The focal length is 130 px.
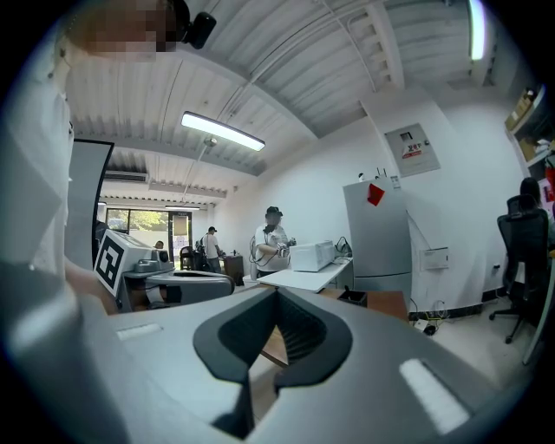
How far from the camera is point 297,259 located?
1.239m

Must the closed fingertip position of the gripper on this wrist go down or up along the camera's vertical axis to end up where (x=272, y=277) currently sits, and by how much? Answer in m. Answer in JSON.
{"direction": "down", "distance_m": 0.439}

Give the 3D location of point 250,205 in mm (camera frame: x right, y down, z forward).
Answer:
(-720, -406, 3257)

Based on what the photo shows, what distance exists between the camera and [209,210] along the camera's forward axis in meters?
4.899

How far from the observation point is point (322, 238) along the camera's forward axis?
1.950 metres

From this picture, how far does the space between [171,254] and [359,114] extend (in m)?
6.566

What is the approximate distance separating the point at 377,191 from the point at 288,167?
1825 millimetres

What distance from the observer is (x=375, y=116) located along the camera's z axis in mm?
1185

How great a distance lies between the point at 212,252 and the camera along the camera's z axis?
2980 millimetres

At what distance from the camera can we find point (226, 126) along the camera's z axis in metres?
1.365

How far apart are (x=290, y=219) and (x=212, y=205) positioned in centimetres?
399.6

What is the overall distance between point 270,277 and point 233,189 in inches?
135.32

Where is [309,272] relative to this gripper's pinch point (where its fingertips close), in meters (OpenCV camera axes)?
(0.284, 0.408, 1.022)

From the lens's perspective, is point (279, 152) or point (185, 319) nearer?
point (185, 319)

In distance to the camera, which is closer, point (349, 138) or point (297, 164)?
point (349, 138)

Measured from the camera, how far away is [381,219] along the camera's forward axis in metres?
0.937

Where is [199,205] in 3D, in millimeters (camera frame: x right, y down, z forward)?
(-3214, -683, 4798)

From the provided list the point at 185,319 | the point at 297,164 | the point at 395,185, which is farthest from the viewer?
the point at 297,164

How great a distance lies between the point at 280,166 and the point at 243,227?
6.051 feet

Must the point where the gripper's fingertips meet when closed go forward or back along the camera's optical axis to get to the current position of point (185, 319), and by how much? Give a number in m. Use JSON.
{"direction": "back", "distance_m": 0.054}

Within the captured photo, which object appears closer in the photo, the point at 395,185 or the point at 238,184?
the point at 395,185

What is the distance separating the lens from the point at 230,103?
4.421ft

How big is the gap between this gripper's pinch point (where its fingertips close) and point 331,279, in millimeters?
974

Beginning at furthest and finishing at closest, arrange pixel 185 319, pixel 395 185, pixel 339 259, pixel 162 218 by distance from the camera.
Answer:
pixel 162 218, pixel 339 259, pixel 395 185, pixel 185 319

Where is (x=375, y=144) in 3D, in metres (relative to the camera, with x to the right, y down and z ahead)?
(1.321, -1.055, 1.383)

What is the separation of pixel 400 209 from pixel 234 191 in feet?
12.913

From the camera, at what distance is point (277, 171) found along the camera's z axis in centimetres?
265.3
